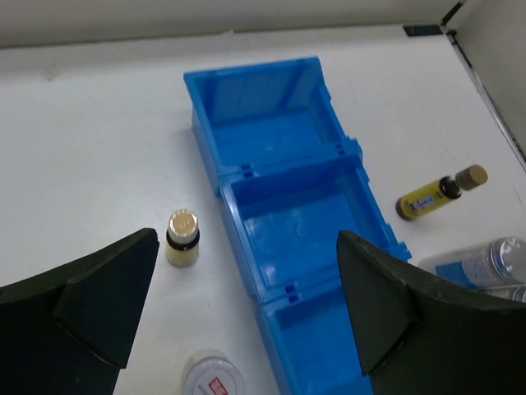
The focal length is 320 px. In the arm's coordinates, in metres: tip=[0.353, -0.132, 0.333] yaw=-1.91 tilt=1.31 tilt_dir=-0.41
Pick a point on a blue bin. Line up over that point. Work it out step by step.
Blue bin: pixel (288, 174)
Where the gripper would land: (195, 304)
Gap right in the image ≈ 0.099 m
Gap up in the image ≈ 0.156 m
Image right, in the arm's axes = (cos(yaw), sin(yaw)) = (cos(-1.91), sin(-1.91)) = (-0.333, -0.943)
Image up, in the arm's axes = (-sin(yaw), cos(yaw)) = (0.943, -0.333)
Move = gap right × image right + gap up × image up = 0.099 × (-0.333, -0.943) + 0.156 × (0.943, -0.333) = (0.114, -0.145) m
Target = tip + move = (0.353, -0.132) + (0.114, -0.145) = (0.467, -0.277) m
Distance to move = √(0.114² + (-0.145)²) = 0.184 m
Lined up to begin with (within 0.02 m)? 0.184 ≥ 0.02, so no
